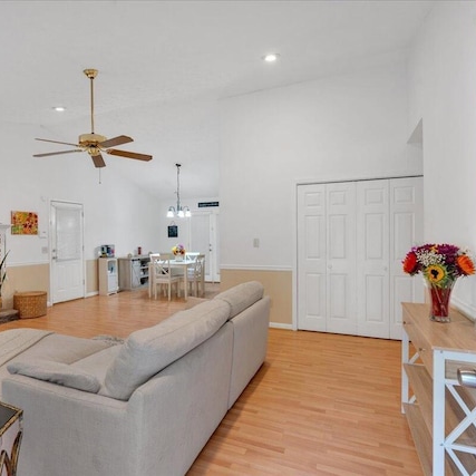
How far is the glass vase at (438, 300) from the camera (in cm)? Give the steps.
Edges: (440, 286), (437, 322)
Real span ≈ 20.0 cm
Span in pixels = √((440 − 437)² + (322 − 286)²) = 36 px
Focal length ≈ 340 px
Depth = focal length × real span ÷ span in pixels = 340 × 20.0 ÷ 36 = 188.9 cm
